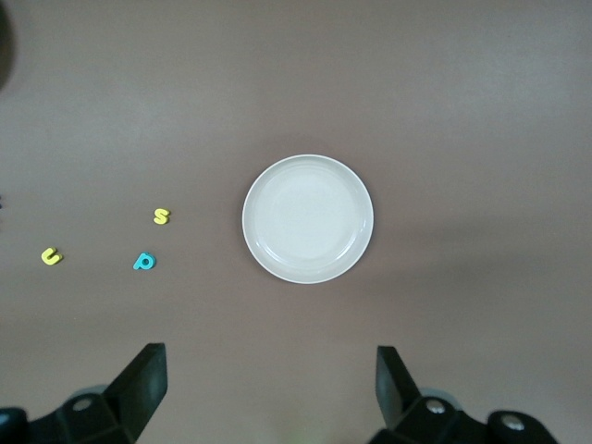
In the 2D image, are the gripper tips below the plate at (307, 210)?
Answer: Yes.
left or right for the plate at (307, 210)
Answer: Right, as far as I can tell.
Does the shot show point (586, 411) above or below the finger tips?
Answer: Point (586, 411) appears below the finger tips in the shot.
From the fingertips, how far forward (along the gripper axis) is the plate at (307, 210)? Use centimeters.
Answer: That'd be 40.0 centimeters.
